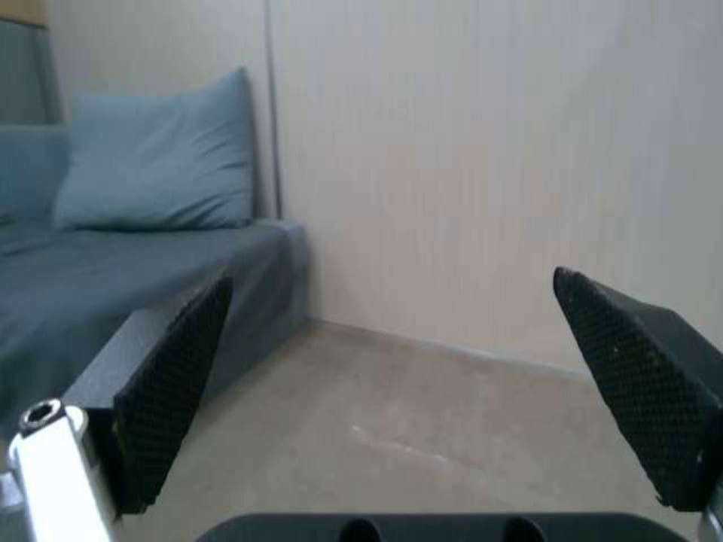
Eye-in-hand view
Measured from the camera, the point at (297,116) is 49.5 in away.
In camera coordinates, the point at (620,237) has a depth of 37.0 in.
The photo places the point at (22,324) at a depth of 24.6 in.
